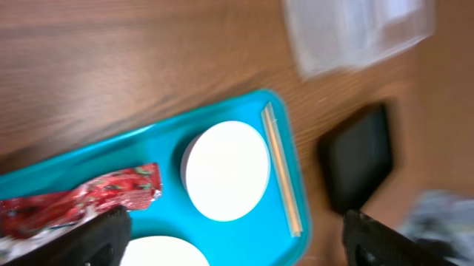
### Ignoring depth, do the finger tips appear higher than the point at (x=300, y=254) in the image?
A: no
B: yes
B

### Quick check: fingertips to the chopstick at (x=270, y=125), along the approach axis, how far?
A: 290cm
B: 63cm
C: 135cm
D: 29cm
D

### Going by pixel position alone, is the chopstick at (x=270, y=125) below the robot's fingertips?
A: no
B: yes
A

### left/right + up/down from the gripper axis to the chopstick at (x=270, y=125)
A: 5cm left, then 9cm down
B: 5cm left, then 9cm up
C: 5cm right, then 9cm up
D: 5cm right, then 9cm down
D

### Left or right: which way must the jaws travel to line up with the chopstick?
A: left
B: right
B

